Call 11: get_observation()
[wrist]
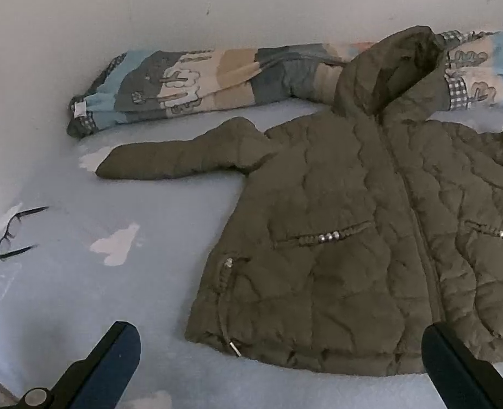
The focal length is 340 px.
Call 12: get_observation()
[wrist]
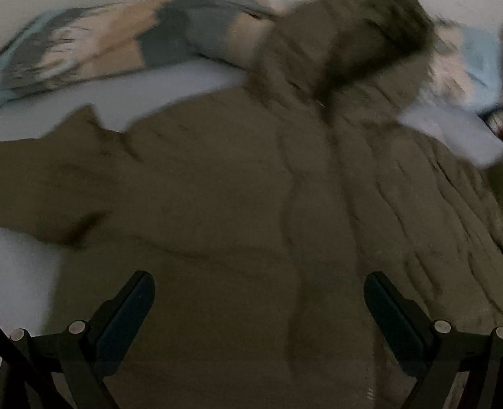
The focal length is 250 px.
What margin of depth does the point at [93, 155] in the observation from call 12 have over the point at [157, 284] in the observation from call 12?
1.9 inches

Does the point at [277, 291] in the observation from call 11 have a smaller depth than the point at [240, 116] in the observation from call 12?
no

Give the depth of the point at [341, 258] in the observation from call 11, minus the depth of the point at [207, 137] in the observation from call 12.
5.0 inches

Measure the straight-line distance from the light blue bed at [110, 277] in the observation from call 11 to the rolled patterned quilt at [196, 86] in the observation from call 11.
25.2 inches

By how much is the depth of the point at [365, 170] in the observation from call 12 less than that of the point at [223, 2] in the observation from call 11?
36.2 inches

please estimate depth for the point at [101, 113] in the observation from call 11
37.2 inches

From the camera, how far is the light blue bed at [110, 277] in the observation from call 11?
18.6 inches

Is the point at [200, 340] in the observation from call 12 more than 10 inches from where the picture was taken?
no

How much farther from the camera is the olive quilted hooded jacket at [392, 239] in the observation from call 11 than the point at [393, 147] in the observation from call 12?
4.6 inches

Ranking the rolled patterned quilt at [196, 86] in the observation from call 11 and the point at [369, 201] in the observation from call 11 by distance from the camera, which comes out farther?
the rolled patterned quilt at [196, 86] in the observation from call 11

